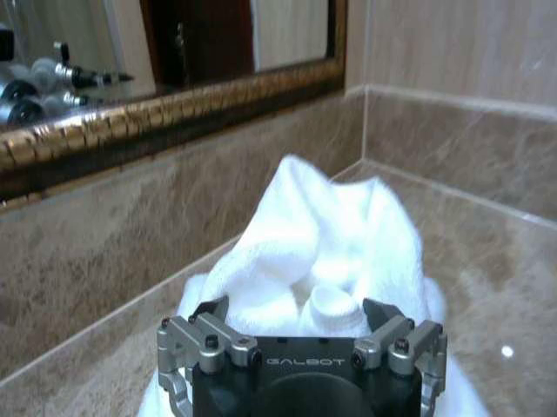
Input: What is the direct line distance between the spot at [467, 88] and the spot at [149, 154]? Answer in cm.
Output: 47.8 cm
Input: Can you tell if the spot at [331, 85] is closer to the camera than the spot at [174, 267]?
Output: no
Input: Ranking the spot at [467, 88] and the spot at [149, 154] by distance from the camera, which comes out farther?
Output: the spot at [467, 88]
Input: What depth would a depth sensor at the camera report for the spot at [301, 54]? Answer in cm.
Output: 65.6 cm
